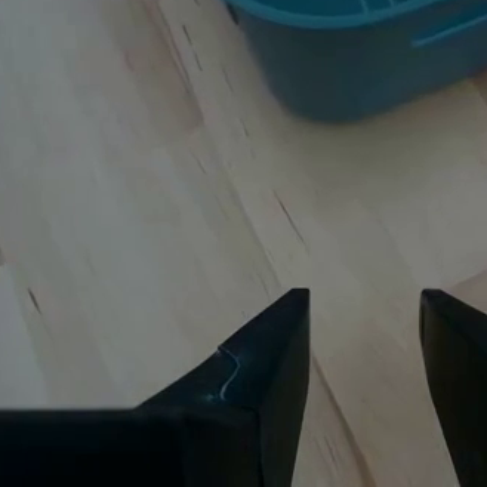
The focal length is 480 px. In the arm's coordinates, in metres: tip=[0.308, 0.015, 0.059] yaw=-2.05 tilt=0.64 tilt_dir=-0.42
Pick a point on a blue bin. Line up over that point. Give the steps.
Blue bin: at (369, 27)
Where the gripper would land: (353, 327)
Gap right in the picture ≈ 0.002 m
Gap up in the picture ≈ 0.070 m
Picture right, in the arm's axes = (cos(yaw), sin(yaw)) = (cos(-2.05), sin(-2.05)) = (-0.461, -0.887)
Picture up, in the arm's axes = (-sin(yaw), cos(yaw)) = (0.887, -0.461)
Move = gap right × picture right + gap up × picture up = 0.002 × (-0.461, -0.887) + 0.070 × (0.887, -0.461) = (0.061, -0.034) m
New position = tip + move = (0.308, 0.015) + (0.061, -0.034) = (0.369, -0.019) m
Distance to move = √(0.061² + (-0.034)²) = 0.070 m
Lined up before moving (within 0.02 m)? 0.070 ≥ 0.02, so no
